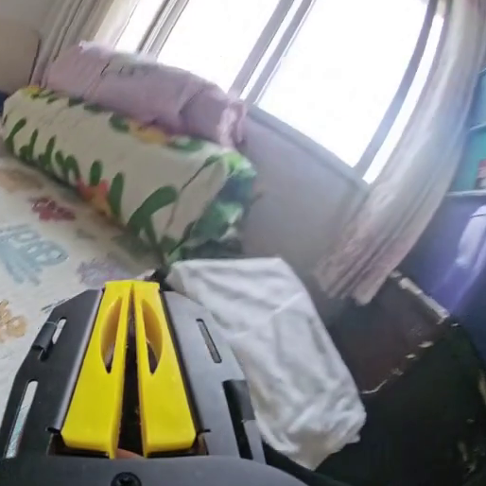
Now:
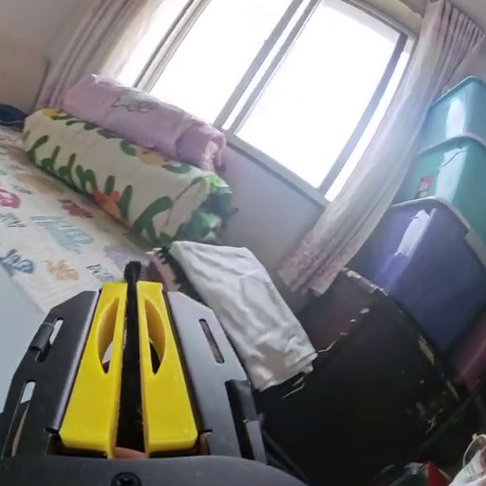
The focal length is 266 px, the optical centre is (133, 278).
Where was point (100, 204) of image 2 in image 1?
[87, 199]
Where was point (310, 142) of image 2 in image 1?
[345, 112]
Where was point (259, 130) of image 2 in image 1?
[282, 101]
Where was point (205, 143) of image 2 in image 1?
[220, 111]
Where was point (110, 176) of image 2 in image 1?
[95, 162]
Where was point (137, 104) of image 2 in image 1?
[131, 68]
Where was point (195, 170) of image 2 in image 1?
[208, 147]
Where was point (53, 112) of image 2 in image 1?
[34, 91]
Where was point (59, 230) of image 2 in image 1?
[15, 248]
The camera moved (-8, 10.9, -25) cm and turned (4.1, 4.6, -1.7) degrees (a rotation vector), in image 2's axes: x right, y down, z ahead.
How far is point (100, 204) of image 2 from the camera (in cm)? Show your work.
Same point in image 1: (87, 199)
Lens distortion: small
With the camera's turn undone = (87, 199) rotated by (-4.1, -4.6, 1.7) degrees = (68, 217)
Disparity in x = 68 − 100 = -32 px
Pixels from centre = 68 − 133 = -65 px
Depth = (focal length × move right − pixels from centre × move ahead) ÷ disparity = (266 × (-8) − (-65) × (-25)) ÷ (-32) = (-2128 − 1625) ÷ (-32) = -3753 ÷ (-32) = 117.3 cm
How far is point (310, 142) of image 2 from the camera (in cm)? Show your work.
Same point in image 1: (345, 112)
Lens distortion: too large to triangulate
Depth ≈ 143.6 cm
